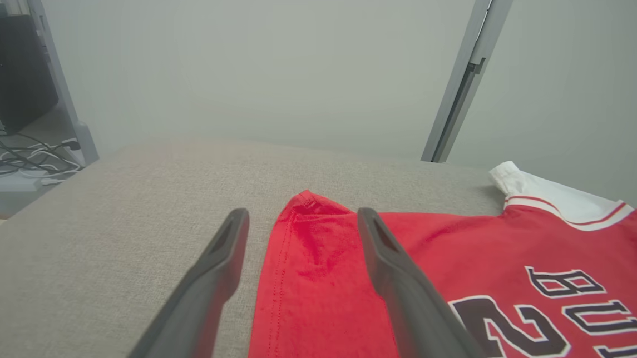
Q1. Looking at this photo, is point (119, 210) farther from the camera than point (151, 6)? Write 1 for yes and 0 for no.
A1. 0

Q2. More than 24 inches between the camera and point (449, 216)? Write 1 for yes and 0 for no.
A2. 0

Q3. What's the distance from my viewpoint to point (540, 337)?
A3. 7.0 inches

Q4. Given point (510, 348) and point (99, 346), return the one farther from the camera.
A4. point (510, 348)

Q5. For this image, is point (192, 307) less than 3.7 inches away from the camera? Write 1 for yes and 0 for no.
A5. 1

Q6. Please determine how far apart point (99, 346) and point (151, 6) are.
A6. 26.8 inches

